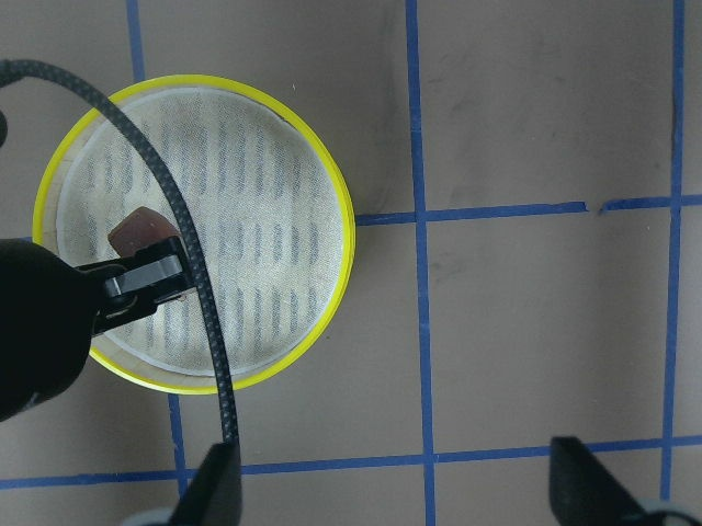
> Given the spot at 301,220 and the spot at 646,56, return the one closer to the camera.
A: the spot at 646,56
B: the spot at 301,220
B
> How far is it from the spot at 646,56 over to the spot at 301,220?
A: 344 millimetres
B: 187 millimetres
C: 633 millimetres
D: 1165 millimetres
A
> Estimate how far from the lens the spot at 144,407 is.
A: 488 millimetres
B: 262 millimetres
A
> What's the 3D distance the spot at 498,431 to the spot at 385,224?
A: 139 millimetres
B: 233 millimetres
B
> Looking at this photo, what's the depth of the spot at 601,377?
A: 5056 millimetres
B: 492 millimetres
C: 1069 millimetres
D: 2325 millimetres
B
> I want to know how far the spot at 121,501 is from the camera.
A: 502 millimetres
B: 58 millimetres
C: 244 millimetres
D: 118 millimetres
A
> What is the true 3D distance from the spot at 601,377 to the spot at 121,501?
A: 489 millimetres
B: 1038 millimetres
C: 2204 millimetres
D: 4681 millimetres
A
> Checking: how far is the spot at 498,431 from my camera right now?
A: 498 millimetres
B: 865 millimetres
A
